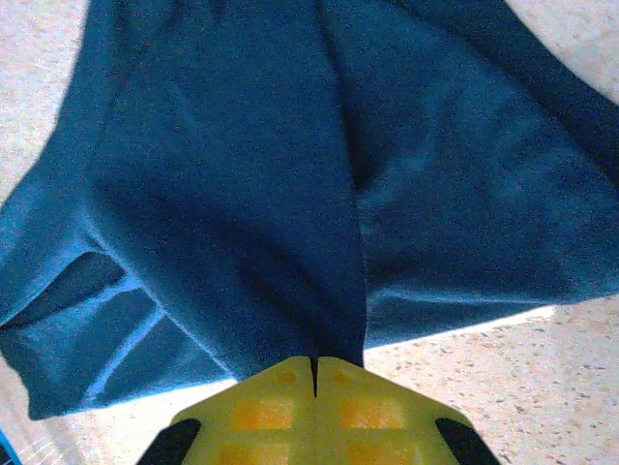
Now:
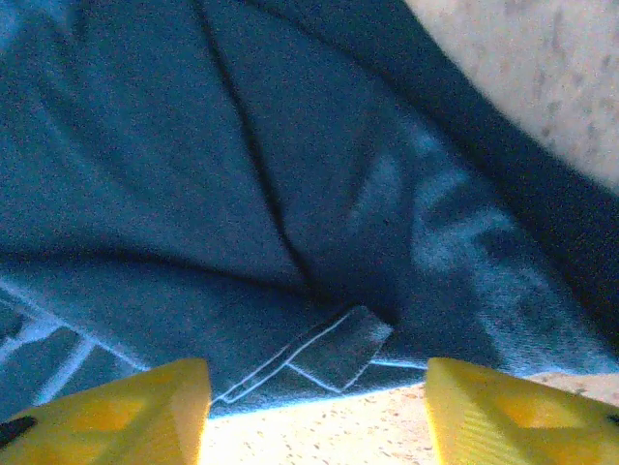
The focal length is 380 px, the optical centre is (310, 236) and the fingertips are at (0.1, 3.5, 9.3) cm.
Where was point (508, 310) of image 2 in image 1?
[575, 234]
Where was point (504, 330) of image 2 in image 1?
[571, 254]
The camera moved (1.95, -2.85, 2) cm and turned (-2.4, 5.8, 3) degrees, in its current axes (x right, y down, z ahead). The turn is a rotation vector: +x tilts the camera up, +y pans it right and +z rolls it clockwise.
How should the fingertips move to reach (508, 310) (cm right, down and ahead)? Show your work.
Same point in image 1: (575, 234)
Lens distortion: small
With the camera's turn undone = (575, 234) rotated by (2.4, -5.8, -3) degrees = (521, 207)
Parallax in y = 207 − 310 = -103 px
Pixels from centre = 207 − 236 = -29 px
Depth = (focal length × move down − pixels from centre × move ahead) / parallax = (380 × (-2.85) − (-29) × 2) / (-103) = (-1083 − (-58)) / (-103) = -1025 / (-103) = 10.0 cm
Right of the camera = (x − centre x) × depth / focal length = (508 − 310) × 10.0 / 380 = 5.2 cm
Down from the camera = (y − centre y) × depth / focal length = (310 − 236) × 10.0 / 380 = 1.9 cm
Offset = (right, down, depth) − fingertips = (5.2, 1.9, 10.0) − (0.1, 3.5, 9.3) = (5.1, -1.6, 0.7) cm
Would the fingertips close on that exact spot? no
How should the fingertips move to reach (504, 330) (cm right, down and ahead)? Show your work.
Same point in image 1: (571, 254)
Lens distortion: small
With the camera's turn undone = (571, 254) rotated by (2.4, -5.8, -3) degrees = (518, 226)
Parallax in y = 226 − 330 = -104 px
Pixels from centre = 226 − 236 = -10 px
Depth = (focal length × move down − pixels from centre × move ahead) / parallax = (380 × (-2.85) − (-10) × 2) / (-104) = (-1083 − (-20)) / (-104) = -1063 / (-104) = 10.2 cm
Right of the camera = (x − centre x) × depth / focal length = (504 − 310) × 10.2 / 380 = 5.2 cm
Down from the camera = (y − centre y) × depth / focal length = (330 − 236) × 10.2 / 380 = 2.5 cm
Offset = (right, down, depth) − fingertips = (5.2, 2.5, 10.2) − (0.1, 3.5, 9.3) = (5.1, -1.0, 0.9) cm
Would the fingertips close on that exact spot? no
